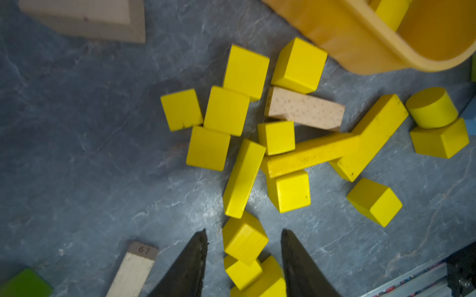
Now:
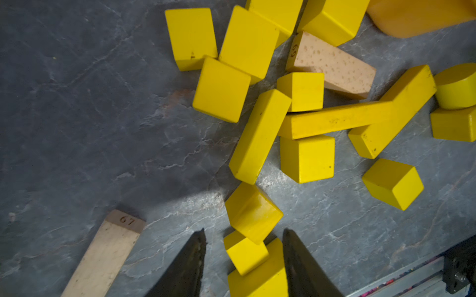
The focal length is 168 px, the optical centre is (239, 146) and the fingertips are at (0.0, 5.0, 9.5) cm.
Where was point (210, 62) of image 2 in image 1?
[197, 130]
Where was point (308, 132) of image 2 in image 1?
[283, 171]
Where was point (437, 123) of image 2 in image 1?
[416, 140]
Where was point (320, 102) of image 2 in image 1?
[293, 144]
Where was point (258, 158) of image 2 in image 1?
[242, 197]
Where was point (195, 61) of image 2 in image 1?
[186, 128]
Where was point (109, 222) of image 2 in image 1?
[131, 253]
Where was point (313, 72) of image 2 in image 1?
[285, 120]
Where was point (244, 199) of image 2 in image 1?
[235, 229]
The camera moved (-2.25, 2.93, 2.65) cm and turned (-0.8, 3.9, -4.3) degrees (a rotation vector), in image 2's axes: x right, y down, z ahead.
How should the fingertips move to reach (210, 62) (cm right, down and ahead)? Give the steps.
Match in image 1: (197, 130)
Lens distortion: small
With the camera's turn undone = (197, 130) rotated by (0.8, -3.9, 4.3) degrees = (186, 124)
Parallax in y = 124 - 62 = 62 px
Pixels from centre = 124 - 146 = -22 px
Depth = (focal length * move down - pixels from centre * move ahead) / parallax = (168 * 2.93 - (-22) * 2.65) / 62 = (492.24 - (-58.3)) / 62 = 550.54 / 62 = 8.9 cm
Right of the camera ~ -1.5 cm
Down from the camera ~ -4.2 cm
From the fingertips = (right, down, depth) - fingertips = (-1.5, -4.2, 8.9) - (0.0, 5.0, 9.5) = (-1.5, -9.2, -0.6) cm
Between the fingers? no
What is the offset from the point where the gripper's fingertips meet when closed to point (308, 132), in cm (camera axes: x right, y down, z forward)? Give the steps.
Match in image 1: (283, 171)
Lens distortion: small
With the camera's turn undone = (283, 171) rotated by (0.8, -3.9, 4.3) degrees = (269, 171)
Parallax in x = 269 - 308 = -39 px
Pixels from centre = 269 - 239 = 30 px
Depth = (focal length * move right - pixels from centre * move ahead) / parallax = (168 * (-2.25) - 30 * 2.65) / (-39) = (-378 - 79.5) / (-39) = -457.5 / (-39) = 11.7 cm
Right of the camera = (x - centre x) * depth / focal length = (308 - 239) * 11.7 / 168 = 4.8 cm
Down from the camera = (y - centre y) * depth / focal length = (132 - 146) * 11.7 / 168 = -1.0 cm
From the fingertips = (right, down, depth) - fingertips = (4.8, -1.0, 11.7) - (0.0, 5.0, 9.5) = (4.8, -6.0, 2.2) cm
Between the fingers? no
